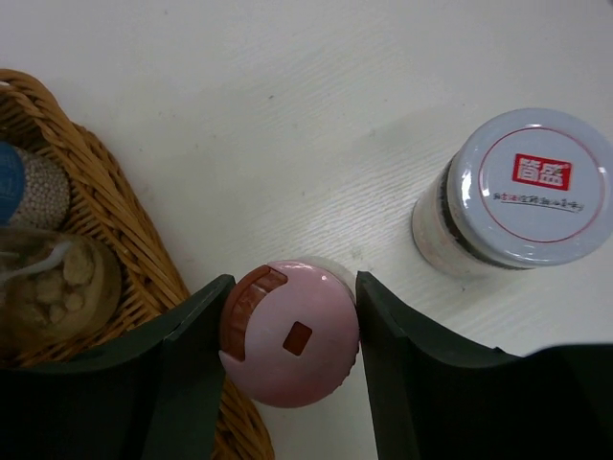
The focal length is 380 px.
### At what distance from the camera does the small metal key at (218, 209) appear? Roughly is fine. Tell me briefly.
I can't see the small metal key here.

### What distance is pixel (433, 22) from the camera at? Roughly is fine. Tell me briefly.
The distance between the lens and pixel (433, 22) is 26 cm.

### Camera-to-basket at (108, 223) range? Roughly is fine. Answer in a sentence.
The distance between the camera and the basket at (108, 223) comes out to 19 cm.

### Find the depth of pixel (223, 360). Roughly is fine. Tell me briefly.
The distance from the camera to pixel (223, 360) is 12 cm.

